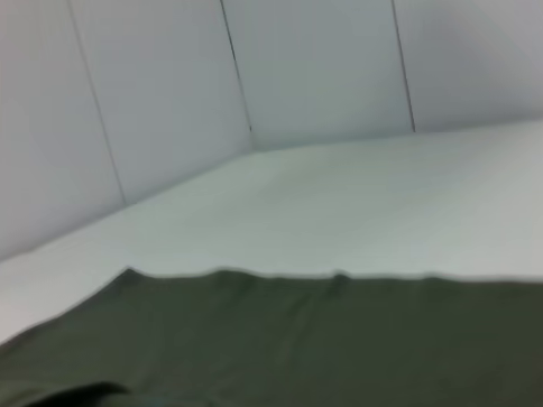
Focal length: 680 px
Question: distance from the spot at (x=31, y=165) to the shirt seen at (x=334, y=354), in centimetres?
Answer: 74.4

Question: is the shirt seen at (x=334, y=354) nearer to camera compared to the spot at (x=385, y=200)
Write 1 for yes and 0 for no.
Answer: 1

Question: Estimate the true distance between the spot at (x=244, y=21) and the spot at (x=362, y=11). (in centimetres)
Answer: 27.3

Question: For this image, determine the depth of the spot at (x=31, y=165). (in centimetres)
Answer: 106.5

